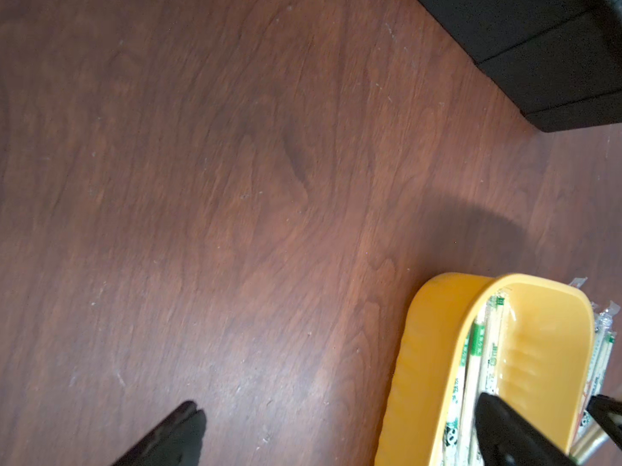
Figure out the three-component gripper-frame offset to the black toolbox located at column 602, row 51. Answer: Right 16 cm, up 11 cm, forward 14 cm.
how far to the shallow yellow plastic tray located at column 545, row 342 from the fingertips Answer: 27 cm.
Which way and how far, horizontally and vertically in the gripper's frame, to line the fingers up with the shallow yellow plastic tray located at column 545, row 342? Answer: Right 19 cm, down 12 cm.
